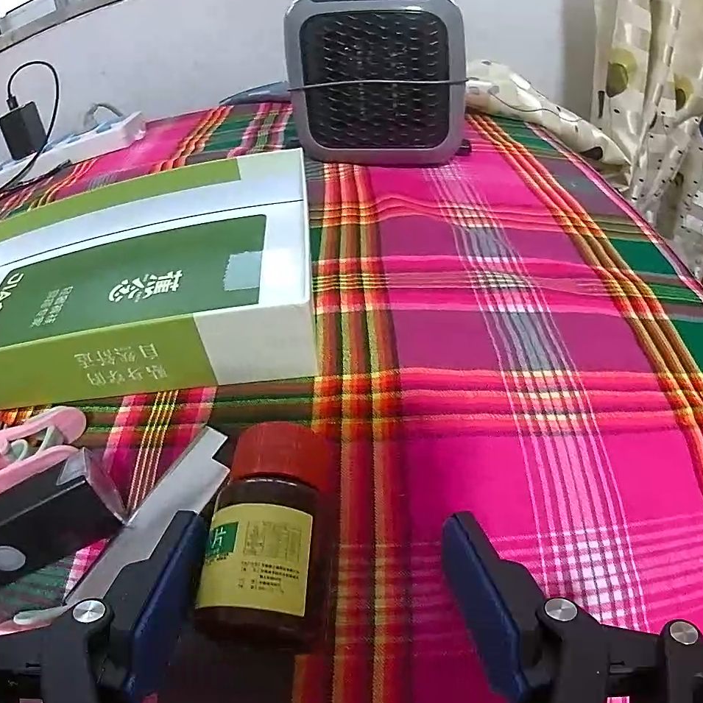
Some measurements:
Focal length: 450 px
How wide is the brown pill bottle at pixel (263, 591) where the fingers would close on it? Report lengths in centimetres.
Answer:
3.0cm
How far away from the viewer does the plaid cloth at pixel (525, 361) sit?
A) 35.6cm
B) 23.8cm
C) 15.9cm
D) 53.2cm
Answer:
C) 15.9cm
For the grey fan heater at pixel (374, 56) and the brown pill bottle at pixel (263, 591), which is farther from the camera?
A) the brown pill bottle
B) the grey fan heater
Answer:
B) the grey fan heater
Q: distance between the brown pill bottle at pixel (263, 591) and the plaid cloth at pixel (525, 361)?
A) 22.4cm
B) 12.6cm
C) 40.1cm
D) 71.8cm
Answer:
B) 12.6cm
